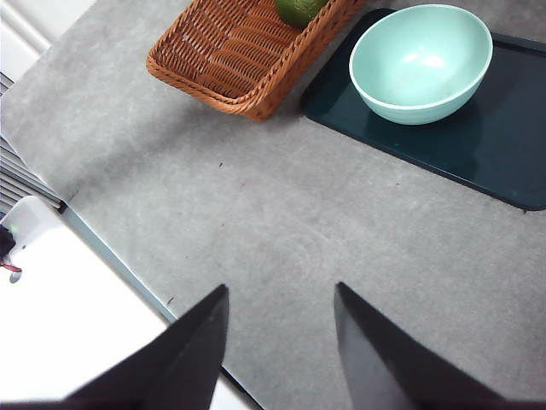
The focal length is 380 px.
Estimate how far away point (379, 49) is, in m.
0.39
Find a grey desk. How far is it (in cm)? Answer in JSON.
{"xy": [299, 231], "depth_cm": 37.3}
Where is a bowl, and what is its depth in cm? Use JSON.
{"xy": [420, 62], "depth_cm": 39.4}
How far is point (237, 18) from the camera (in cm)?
52.3
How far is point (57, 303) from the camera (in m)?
0.43
